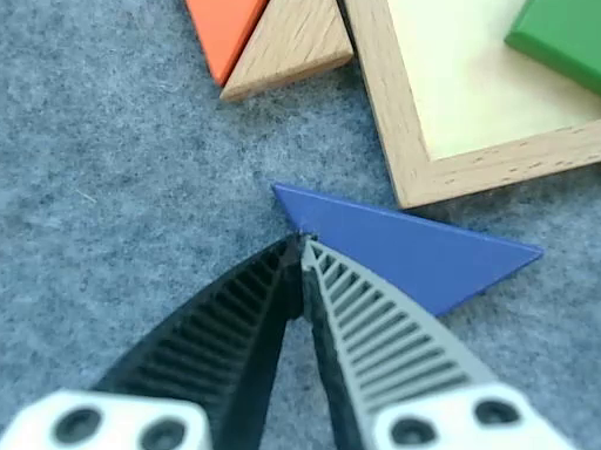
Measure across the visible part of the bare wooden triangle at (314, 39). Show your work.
Real size ≈ 2.4 cm
Opposite edges: (263, 12), (349, 58)
Size in the image = √((349 − 263)² + (58 − 12)²) = 98 px
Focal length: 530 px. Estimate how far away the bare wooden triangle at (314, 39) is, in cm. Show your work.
Distance = focal length × real size ÷ size in the image = 530 × 2.4 ÷ 98 = 13.0 cm
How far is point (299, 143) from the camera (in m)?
0.134
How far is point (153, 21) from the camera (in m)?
0.138
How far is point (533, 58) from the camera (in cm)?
12.7
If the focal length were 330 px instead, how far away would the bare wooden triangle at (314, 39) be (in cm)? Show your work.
Distance = focal length × real size ÷ size in the image = 330 × 2.4 ÷ 98 = 8.1 cm
